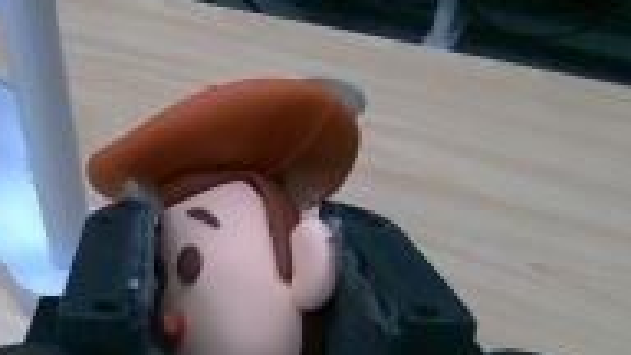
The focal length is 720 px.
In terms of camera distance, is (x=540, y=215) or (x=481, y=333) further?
(x=540, y=215)

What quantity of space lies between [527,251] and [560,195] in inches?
1.91

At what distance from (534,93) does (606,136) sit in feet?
0.162

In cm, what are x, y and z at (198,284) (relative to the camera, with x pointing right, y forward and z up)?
(-1.6, 9.4, -1.4)

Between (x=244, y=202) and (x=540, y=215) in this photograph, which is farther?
(x=540, y=215)

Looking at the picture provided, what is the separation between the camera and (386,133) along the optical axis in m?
0.417

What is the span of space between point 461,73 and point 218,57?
15.1 centimetres

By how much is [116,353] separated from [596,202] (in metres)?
0.349

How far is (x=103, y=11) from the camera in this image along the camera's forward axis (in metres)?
0.506

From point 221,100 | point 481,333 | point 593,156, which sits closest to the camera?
point 221,100

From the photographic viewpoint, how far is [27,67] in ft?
0.779

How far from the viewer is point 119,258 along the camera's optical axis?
0.083m

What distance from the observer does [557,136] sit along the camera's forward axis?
424 millimetres

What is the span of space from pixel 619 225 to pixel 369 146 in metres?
0.125

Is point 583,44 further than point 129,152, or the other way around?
point 583,44

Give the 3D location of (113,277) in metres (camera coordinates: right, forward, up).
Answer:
(-0.023, 0.079, -0.011)

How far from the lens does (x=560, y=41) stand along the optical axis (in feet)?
6.089

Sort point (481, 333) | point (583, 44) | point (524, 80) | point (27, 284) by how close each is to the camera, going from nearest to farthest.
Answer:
point (27, 284) → point (481, 333) → point (524, 80) → point (583, 44)

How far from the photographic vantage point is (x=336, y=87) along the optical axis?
44.9cm

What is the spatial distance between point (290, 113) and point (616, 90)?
0.408 meters

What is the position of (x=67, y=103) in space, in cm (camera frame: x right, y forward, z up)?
(-9.3, 25.8, 2.8)

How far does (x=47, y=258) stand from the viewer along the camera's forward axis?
0.302 m

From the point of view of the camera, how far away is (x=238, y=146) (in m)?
0.101
